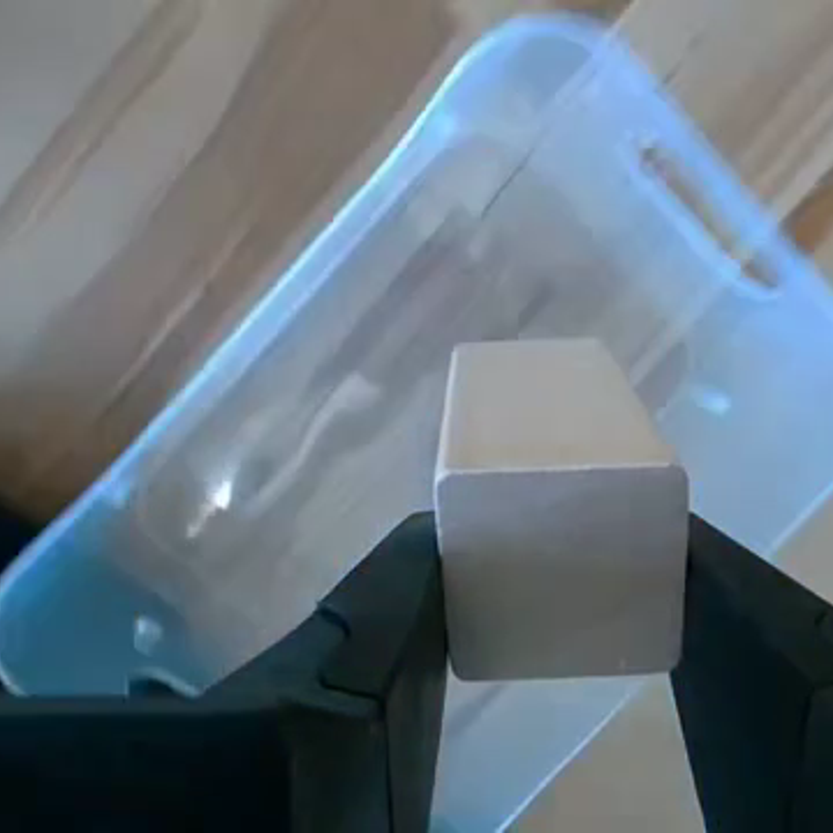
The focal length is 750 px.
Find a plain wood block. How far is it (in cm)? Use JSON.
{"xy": [561, 477], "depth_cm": 8.7}
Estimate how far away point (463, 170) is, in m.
0.236
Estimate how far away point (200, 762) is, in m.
0.035
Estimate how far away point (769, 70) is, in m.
0.246
